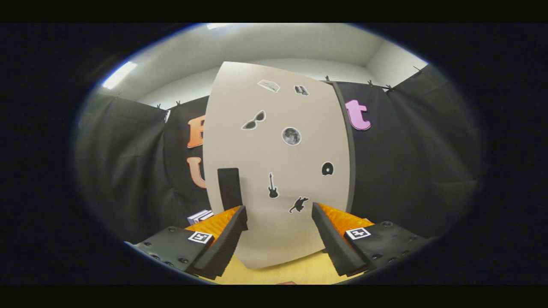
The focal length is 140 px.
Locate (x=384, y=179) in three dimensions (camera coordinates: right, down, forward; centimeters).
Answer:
(76.8, 16.8, 78.9)

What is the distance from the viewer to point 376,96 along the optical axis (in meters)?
0.786

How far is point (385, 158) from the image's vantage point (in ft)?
2.576

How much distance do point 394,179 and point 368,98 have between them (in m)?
0.722

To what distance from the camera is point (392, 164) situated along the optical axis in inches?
30.46

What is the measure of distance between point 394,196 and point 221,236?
1.187m

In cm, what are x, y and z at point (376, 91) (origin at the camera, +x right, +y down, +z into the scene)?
(80.1, -62.9, 78.5)

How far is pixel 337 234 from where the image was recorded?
0.272 feet

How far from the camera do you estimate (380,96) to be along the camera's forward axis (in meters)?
0.780

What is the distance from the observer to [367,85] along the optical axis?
2.616 ft

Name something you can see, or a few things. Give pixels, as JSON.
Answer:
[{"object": "light wooden tabletop", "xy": [299, 272]}, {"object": "tall beige cabinet door", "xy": [278, 162]}]

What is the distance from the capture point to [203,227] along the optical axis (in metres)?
0.090

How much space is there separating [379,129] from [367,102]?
0.835ft

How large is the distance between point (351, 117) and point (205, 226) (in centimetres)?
99.8

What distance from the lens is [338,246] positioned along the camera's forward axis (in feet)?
0.223
